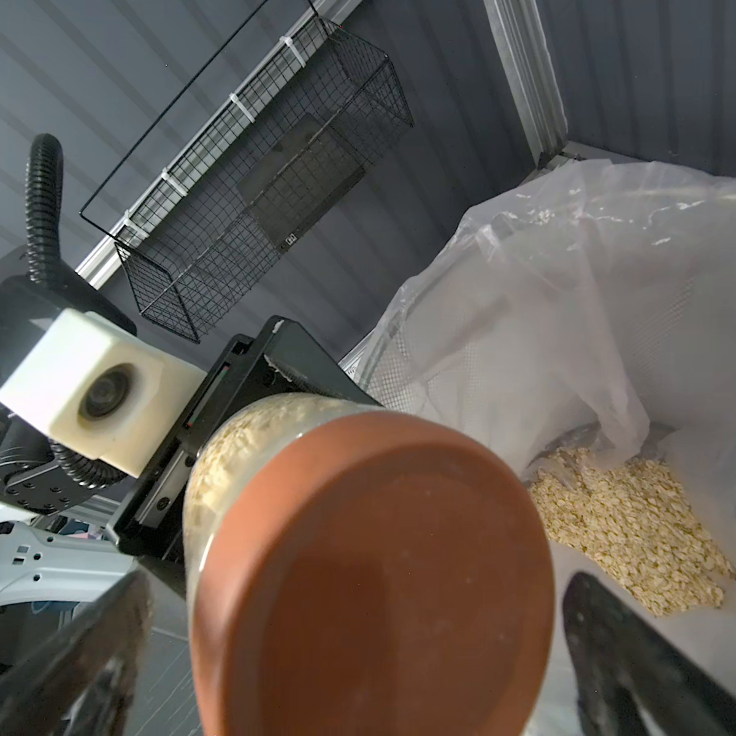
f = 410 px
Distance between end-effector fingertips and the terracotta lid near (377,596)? 1.0 inches, roughly.
